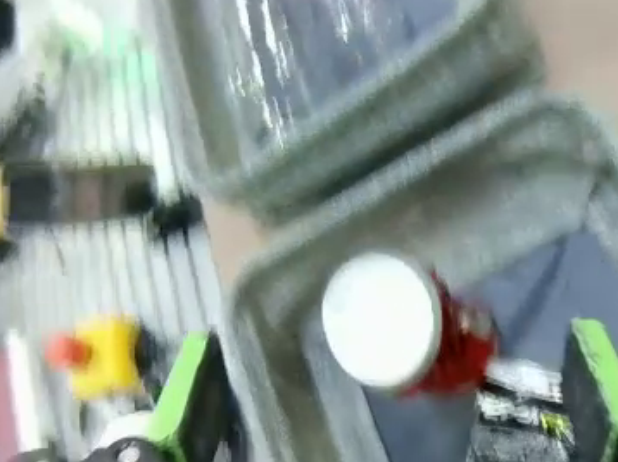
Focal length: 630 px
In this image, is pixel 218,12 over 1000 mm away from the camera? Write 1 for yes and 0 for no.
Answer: 0
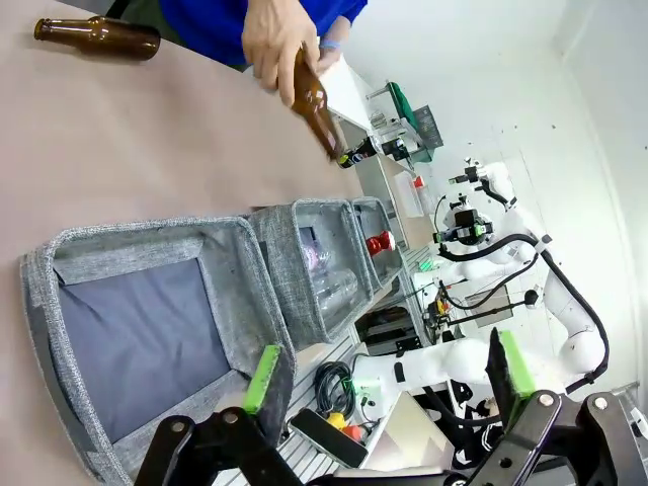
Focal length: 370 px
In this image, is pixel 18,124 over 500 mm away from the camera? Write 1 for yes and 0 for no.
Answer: 0
